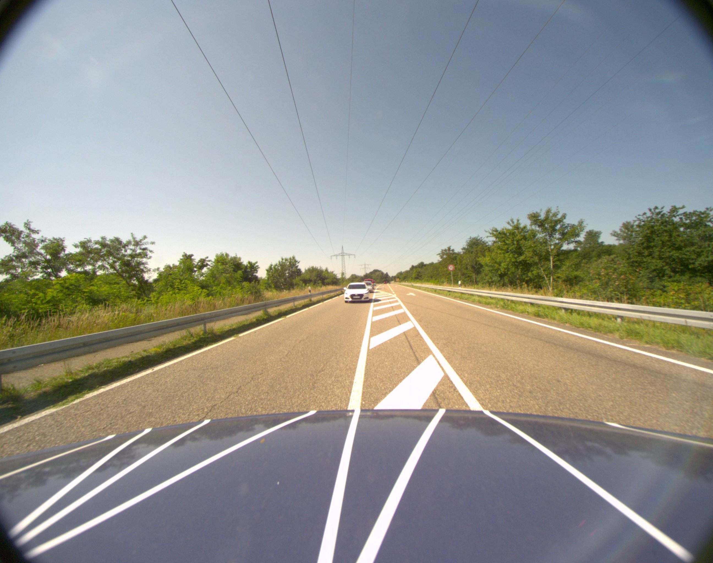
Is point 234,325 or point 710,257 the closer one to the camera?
point 234,325

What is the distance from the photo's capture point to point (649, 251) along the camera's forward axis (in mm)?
24290

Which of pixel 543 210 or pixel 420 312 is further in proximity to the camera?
pixel 543 210

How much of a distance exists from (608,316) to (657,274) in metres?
26.2

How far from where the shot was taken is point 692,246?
69.4 feet

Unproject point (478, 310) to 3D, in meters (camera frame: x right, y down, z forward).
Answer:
(5.93, 1.29, 12.30)

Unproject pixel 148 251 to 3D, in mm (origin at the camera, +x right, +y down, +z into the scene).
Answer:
(-16663, -2588, 19886)

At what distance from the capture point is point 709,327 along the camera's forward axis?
4.59 m

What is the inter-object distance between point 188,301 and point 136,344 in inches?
351

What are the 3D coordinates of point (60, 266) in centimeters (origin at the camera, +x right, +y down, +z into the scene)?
(-1598, -96, 1347)

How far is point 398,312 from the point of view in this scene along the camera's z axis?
1279 centimetres

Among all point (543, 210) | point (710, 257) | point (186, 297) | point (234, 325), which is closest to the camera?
point (234, 325)

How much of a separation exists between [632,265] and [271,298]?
34734 mm

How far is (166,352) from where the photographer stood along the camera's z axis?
5960mm

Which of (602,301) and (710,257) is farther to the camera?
(710,257)

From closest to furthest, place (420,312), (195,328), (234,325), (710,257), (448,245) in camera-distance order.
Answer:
(195,328) → (234,325) → (420,312) → (710,257) → (448,245)

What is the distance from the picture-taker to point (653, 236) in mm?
23102

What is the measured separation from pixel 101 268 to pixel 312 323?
17285 mm

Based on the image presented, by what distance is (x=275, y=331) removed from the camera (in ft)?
28.8

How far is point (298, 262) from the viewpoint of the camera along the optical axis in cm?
5035

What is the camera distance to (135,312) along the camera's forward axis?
1046 centimetres

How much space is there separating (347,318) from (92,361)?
8.15 m

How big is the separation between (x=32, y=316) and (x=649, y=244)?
41.2 m
